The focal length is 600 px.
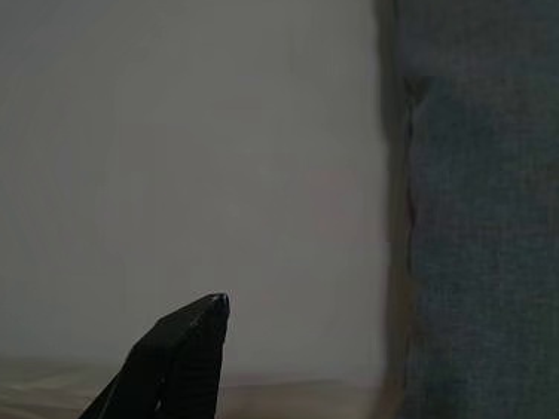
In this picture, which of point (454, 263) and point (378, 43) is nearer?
point (454, 263)

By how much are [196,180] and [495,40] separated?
0.195 m

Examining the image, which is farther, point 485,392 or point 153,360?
point 485,392

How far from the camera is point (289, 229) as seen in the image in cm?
35.1

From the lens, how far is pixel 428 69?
0.280m

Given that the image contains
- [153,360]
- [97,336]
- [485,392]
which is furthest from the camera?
[97,336]

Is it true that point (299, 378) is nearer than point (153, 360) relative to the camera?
No

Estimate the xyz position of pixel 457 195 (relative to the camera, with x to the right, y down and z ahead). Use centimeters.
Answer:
(7.2, -0.6, 23.8)

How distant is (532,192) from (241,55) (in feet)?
0.894

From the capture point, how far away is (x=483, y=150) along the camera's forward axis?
24.3 cm

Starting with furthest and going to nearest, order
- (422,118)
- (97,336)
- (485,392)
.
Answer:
(97,336) > (422,118) > (485,392)

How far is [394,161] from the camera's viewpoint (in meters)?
0.368

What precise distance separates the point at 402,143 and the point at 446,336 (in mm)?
188

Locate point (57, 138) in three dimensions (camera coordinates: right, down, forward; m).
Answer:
(-0.146, -0.046, 0.424)

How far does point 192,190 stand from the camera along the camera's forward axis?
0.378 metres

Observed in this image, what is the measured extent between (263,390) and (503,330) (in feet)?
0.475

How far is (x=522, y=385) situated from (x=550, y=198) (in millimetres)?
74

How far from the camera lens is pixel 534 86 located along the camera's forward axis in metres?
0.252

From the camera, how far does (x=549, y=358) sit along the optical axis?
201 mm

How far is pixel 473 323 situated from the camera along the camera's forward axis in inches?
8.26

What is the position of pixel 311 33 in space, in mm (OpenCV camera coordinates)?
(25, -130, 450)

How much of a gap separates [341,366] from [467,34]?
17.6 cm

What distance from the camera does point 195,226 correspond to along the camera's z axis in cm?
36.2
